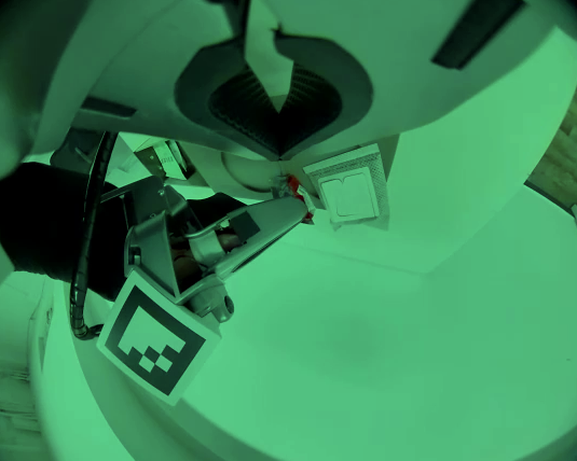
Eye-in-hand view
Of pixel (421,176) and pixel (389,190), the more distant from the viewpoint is pixel (389,190).
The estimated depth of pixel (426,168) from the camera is 166 millimetres.
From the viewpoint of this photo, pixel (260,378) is 302 millimetres away.
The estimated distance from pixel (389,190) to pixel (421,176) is 48 millimetres.
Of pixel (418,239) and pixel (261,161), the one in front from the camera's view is pixel (261,161).
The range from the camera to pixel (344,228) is 329 millimetres.
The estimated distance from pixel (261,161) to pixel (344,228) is 227 millimetres.
